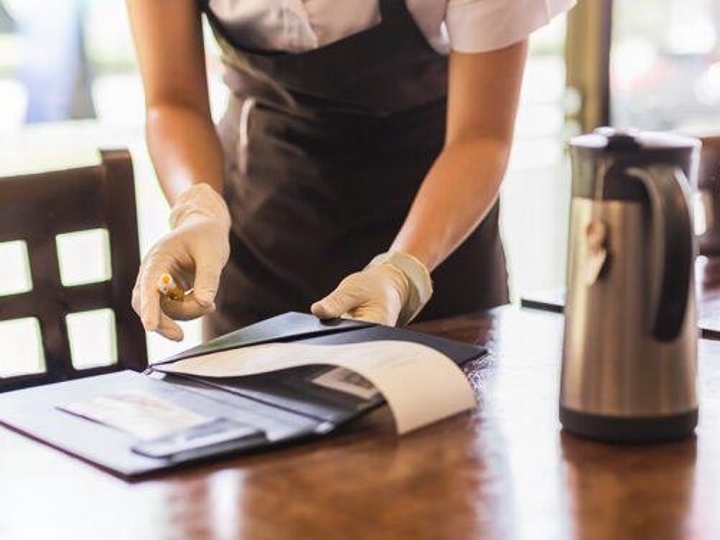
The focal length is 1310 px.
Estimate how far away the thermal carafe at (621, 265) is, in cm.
100.8
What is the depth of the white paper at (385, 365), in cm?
109.4
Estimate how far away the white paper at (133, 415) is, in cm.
107.5
